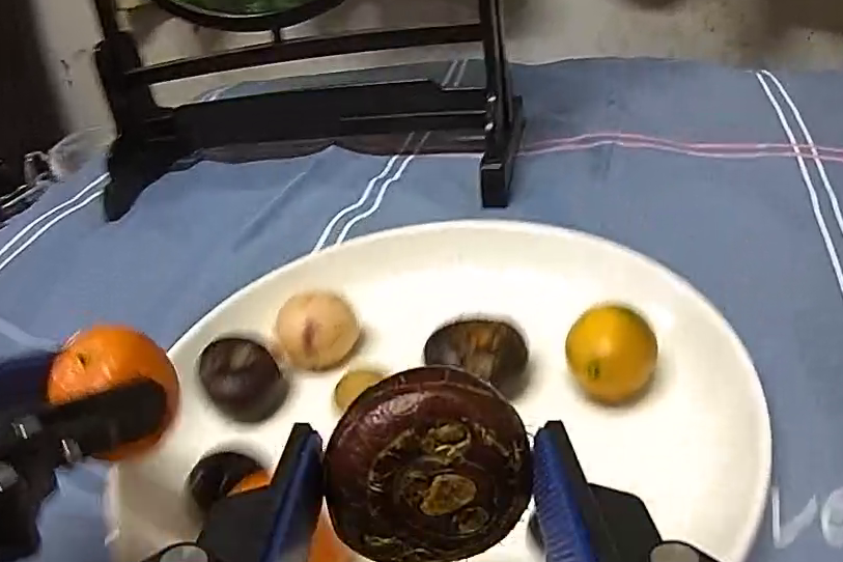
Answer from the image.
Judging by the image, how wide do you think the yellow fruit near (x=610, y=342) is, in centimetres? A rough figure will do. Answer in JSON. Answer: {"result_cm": 4}
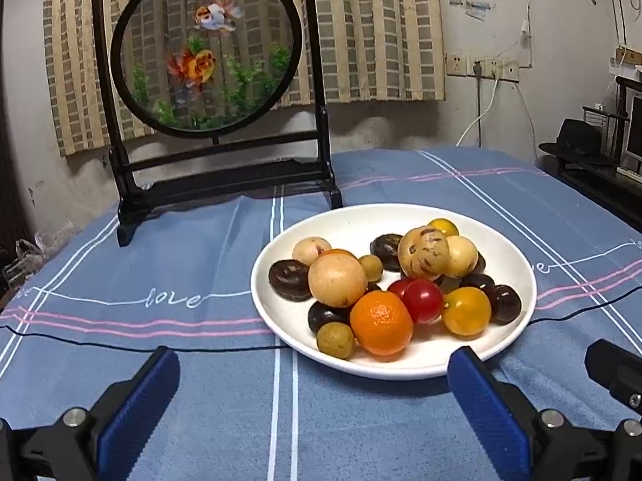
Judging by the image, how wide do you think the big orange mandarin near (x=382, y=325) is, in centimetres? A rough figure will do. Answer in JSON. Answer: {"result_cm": 4}
